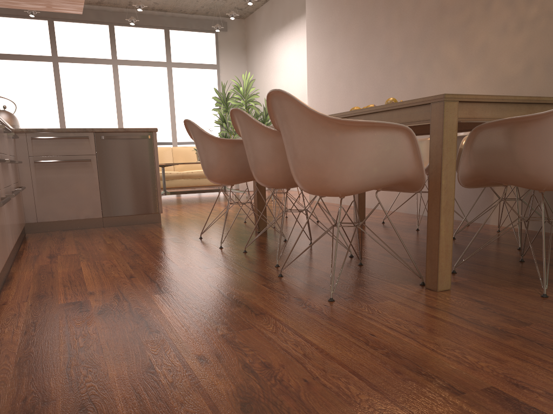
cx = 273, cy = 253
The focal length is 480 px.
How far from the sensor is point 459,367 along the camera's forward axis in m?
1.32

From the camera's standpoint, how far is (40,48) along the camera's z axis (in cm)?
838

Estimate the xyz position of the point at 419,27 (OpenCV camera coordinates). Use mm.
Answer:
(1331, -2052, 4330)

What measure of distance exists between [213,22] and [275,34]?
1666 mm

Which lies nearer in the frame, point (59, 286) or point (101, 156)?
point (59, 286)

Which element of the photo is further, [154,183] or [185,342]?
[154,183]

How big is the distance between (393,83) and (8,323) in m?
4.15

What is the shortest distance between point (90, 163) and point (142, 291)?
2.55m

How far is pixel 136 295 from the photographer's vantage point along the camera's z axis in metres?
2.14

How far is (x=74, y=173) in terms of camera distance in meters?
4.26

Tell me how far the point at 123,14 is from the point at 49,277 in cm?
789

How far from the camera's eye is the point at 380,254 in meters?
2.85

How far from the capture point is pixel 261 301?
1987mm

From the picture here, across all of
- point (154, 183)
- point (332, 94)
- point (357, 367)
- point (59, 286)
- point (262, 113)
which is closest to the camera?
point (357, 367)

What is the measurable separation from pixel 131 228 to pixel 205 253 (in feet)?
4.95

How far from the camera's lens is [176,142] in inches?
378

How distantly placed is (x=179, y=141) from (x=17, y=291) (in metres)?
7.78

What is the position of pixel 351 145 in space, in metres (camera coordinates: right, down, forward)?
(0.31, -0.42, 1.88)

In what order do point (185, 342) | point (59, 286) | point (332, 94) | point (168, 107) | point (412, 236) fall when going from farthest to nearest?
point (168, 107) → point (332, 94) → point (412, 236) → point (59, 286) → point (185, 342)

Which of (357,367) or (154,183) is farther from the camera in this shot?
(154,183)

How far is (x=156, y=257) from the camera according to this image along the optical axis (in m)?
2.95

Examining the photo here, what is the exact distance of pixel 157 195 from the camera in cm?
459

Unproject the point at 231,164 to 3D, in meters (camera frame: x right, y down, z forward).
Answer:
(-0.27, -0.59, 3.16)
